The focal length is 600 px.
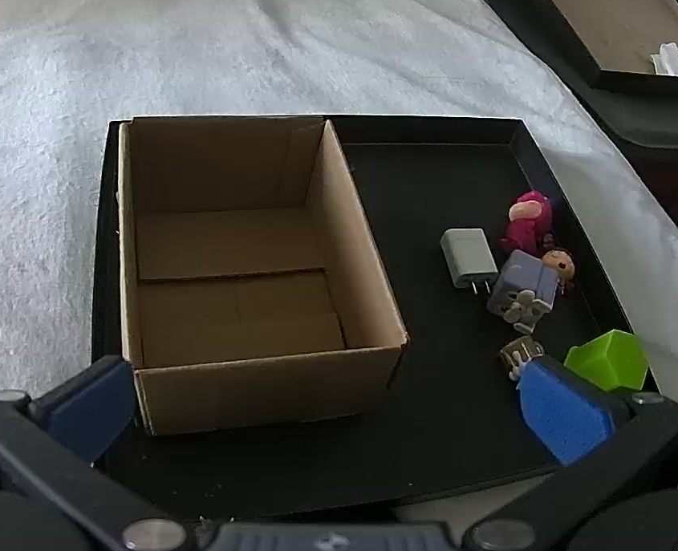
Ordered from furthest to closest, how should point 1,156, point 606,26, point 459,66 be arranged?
point 606,26
point 459,66
point 1,156

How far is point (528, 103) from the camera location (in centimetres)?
63.2

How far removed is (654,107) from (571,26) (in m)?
0.161

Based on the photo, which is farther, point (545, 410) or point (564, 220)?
point (564, 220)

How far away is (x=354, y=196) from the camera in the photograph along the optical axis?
362 millimetres

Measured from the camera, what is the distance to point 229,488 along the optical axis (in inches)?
12.83

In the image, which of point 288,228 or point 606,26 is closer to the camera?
point 288,228

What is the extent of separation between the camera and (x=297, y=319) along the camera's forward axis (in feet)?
1.314

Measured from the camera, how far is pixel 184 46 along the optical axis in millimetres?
619

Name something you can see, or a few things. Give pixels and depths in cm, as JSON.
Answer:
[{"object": "black tray", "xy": [434, 150], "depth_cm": 54.3}, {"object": "green hexagonal cup", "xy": [606, 360], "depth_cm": 37.1}, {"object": "cardboard box", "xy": [249, 270], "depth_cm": 41.5}, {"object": "white charger", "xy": [468, 256], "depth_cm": 44.8}, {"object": "lavender block toy", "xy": [526, 290], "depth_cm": 41.3}, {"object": "small doll", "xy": [560, 264], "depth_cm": 45.3}]

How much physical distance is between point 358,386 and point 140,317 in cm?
15.2

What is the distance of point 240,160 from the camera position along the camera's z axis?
0.406 metres

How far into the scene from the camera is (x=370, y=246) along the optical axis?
33.9 cm

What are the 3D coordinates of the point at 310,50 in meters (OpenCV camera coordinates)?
(-0.032, -0.253, 0.640)

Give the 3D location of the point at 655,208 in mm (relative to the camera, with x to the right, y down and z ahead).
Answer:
(322, -62, 542)

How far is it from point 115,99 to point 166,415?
0.367 m

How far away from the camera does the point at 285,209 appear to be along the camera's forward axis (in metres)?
0.451

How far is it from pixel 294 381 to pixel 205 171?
0.178m
